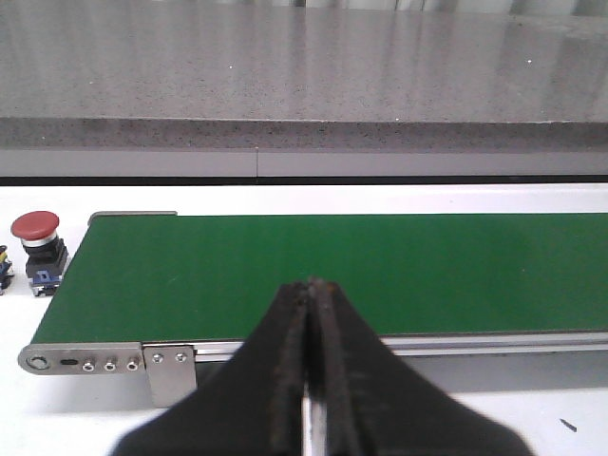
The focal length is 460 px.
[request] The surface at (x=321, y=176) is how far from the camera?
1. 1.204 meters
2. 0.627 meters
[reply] 2. 0.627 meters
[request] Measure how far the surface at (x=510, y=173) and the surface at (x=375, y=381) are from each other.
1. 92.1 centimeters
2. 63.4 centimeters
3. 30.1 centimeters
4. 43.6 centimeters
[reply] 2. 63.4 centimeters
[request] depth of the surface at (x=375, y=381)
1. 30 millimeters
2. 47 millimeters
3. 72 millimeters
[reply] 3. 72 millimeters
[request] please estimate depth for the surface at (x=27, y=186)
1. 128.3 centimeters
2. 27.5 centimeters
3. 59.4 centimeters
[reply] 3. 59.4 centimeters
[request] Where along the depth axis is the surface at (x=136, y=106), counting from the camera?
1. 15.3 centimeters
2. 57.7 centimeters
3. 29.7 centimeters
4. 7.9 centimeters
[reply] 2. 57.7 centimeters
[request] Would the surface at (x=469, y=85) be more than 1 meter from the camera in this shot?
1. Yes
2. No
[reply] 2. No
